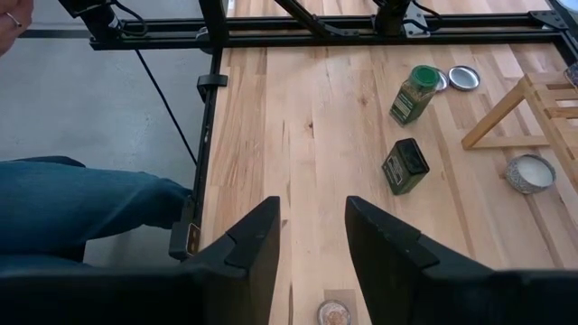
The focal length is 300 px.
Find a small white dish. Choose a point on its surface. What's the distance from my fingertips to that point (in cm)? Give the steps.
Where the fingertips would meet: pixel (315, 212), depth ~ 10.9 cm
Small white dish: pixel (530, 171), depth ~ 45.9 cm
Forward = object depth - fingertip depth = 45.9 - 10.9 = 35.0 cm
Right of the fingertips ~ 37.3 cm
Down from the fingertips ~ -0.3 cm
Distance = sqrt(forward**2 + right**2 + down**2) = sqrt(35.0**2 + 37.3**2 + (-0.3)**2) = 51.2 cm
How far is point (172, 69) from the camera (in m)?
1.569
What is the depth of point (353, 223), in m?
0.103
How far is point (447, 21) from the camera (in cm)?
64.0
